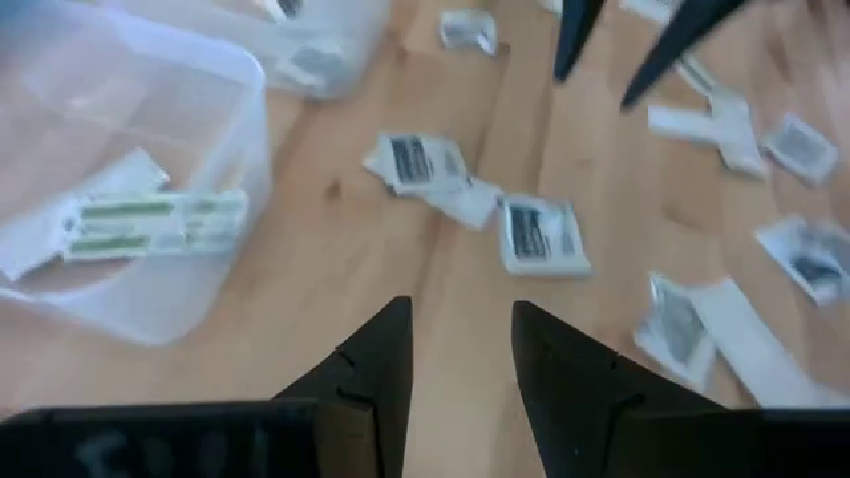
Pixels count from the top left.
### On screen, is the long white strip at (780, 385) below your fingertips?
Yes.

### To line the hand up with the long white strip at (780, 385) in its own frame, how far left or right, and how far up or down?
Go 18.8 centimetres to the right and 10.3 centimetres down.

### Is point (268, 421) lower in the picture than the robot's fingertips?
Yes.

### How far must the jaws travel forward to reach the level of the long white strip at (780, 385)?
Still 10.3 centimetres.

